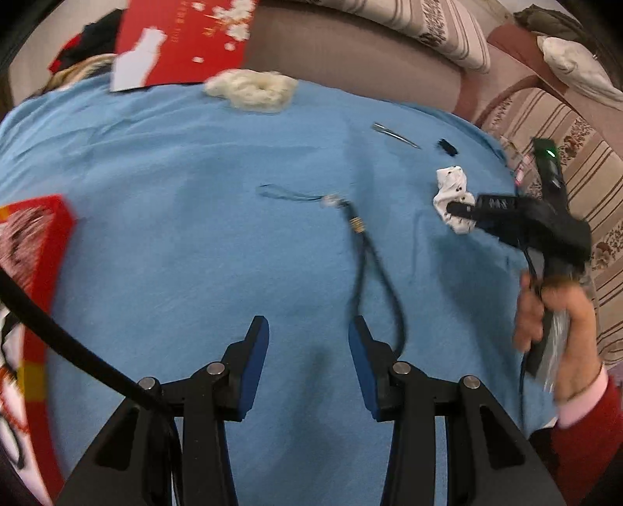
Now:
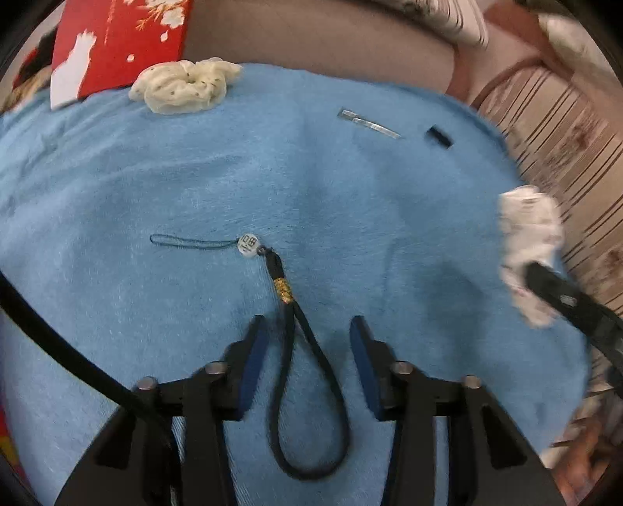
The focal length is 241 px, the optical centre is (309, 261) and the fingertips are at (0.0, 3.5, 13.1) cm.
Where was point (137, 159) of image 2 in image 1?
[230, 138]
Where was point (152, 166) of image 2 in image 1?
[246, 144]
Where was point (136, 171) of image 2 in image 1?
[234, 146]
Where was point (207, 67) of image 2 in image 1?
[275, 78]
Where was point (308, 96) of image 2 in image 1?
[348, 111]
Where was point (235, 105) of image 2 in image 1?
[297, 111]
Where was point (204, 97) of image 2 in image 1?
[274, 102]
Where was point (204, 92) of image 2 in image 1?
[274, 97]
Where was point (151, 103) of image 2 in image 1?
[232, 99]
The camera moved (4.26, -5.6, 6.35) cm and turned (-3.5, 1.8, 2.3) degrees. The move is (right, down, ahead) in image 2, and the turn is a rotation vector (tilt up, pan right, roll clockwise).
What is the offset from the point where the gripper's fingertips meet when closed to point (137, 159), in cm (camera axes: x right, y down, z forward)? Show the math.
In image 1: (230, 138)
Lens distortion: too large to triangulate
Depth by eye ≈ 14.1 cm
Right of the camera ≈ -13.7 cm
Down from the camera ≈ -8.1 cm
Offset = (right, down, depth) − fingertips = (-13.7, -8.1, 14.1) − (0.0, 3.5, 13.1) = (-13.7, -11.6, 1.0) cm
Would closing now pinch that exact spot? no
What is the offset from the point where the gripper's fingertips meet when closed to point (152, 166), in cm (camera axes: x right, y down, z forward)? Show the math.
In image 1: (246, 144)
Lens distortion: too large to triangulate
Depth by eye ≈ 14.2 cm
Right of the camera ≈ -11.9 cm
Down from the camera ≈ -7.1 cm
Offset = (right, down, depth) − fingertips = (-11.9, -7.1, 14.2) − (0.0, 3.5, 13.1) = (-11.9, -10.6, 1.1) cm
Would closing now pinch that exact spot? no
